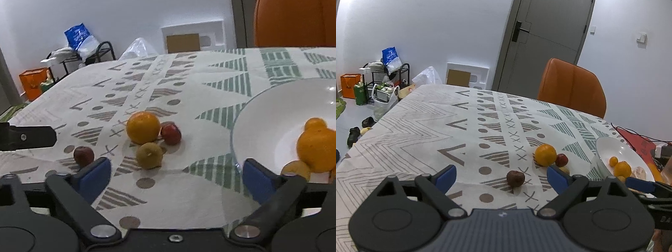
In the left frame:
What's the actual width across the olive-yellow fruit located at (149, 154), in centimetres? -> ~2.8cm
